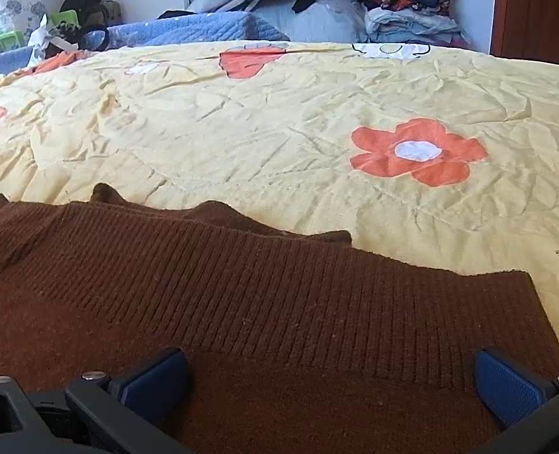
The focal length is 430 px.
camera range to pixel <484, 109>	35.2 cm
sensor-to-pixel <248, 126> distance	35.6 cm
camera range to pixel <451, 391>	12.2 cm
